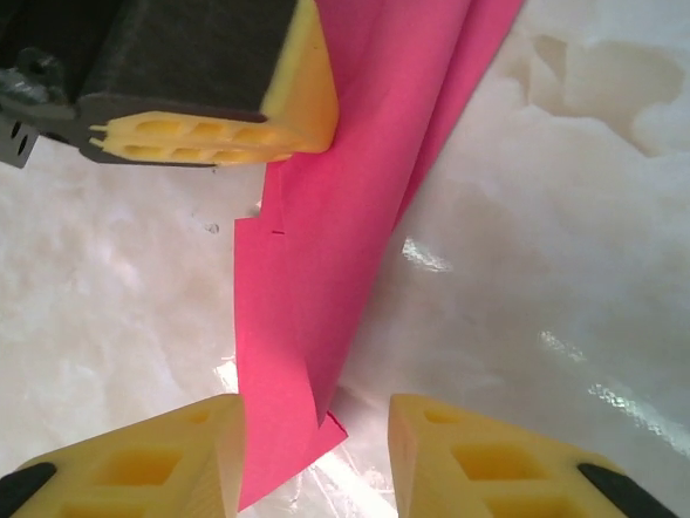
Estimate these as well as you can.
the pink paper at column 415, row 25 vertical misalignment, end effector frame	0.071 m up
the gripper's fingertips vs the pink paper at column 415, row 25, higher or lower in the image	lower
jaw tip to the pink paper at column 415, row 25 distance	0.111 m
